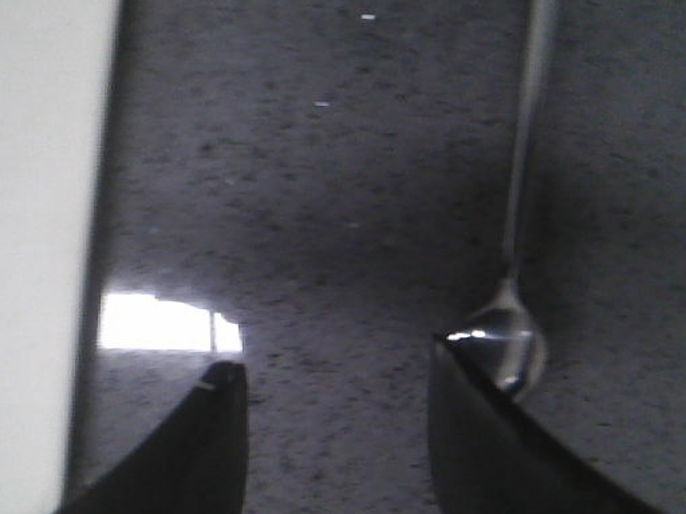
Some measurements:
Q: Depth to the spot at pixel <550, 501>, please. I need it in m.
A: 0.073 m
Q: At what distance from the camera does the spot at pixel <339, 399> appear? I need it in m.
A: 0.235 m
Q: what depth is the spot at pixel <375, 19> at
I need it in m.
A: 0.221 m
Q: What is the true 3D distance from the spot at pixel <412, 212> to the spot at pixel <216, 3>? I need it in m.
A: 0.096 m
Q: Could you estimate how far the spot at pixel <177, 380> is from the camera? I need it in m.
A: 0.228 m
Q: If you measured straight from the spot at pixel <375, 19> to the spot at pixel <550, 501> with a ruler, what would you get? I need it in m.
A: 0.183 m
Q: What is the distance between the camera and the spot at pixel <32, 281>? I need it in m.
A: 0.217 m
